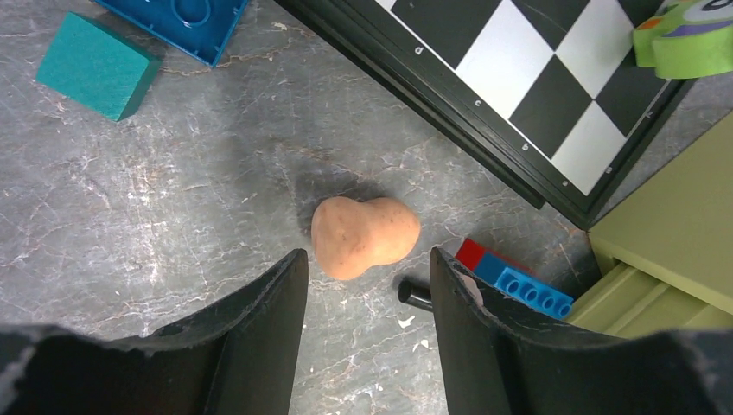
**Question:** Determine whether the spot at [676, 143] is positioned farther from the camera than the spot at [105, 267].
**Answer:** yep

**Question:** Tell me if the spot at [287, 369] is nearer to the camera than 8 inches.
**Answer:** yep

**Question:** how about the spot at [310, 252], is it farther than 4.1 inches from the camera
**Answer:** yep

